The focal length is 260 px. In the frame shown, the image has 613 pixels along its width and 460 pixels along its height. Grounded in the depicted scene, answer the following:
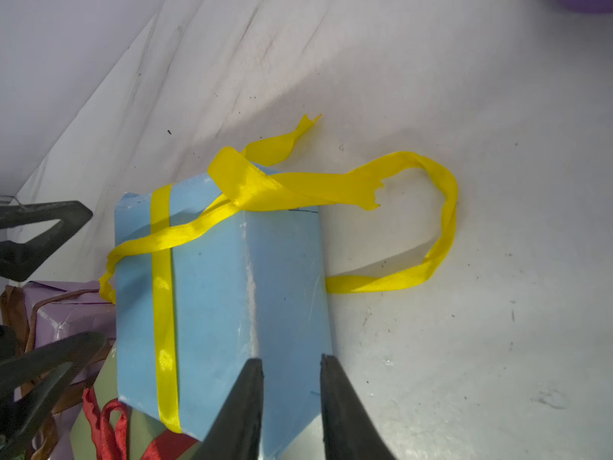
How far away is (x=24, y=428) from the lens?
0.399ft

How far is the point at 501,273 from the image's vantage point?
0.14 metres

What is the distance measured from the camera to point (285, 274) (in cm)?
13.8

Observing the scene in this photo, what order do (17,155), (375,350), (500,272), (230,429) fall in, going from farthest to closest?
(17,155) > (375,350) > (500,272) > (230,429)

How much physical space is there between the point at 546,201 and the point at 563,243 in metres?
0.02

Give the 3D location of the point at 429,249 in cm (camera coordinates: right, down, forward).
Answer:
(7.1, 1.0, 15.6)

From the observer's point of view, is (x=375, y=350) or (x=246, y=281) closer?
(x=246, y=281)

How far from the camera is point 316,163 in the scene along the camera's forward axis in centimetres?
19.0

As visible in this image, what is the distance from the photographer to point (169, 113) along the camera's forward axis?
0.910 ft

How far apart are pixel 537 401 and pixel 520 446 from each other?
0.074 ft

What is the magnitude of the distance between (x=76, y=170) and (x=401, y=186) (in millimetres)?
500

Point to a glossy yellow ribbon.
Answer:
[322, 186]

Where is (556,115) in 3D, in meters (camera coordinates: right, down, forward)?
(0.119, -0.051, 0.132)

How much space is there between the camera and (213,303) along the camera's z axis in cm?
12.7

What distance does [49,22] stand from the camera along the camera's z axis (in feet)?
0.98

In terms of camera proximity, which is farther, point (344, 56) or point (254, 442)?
point (344, 56)

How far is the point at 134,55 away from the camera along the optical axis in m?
0.32
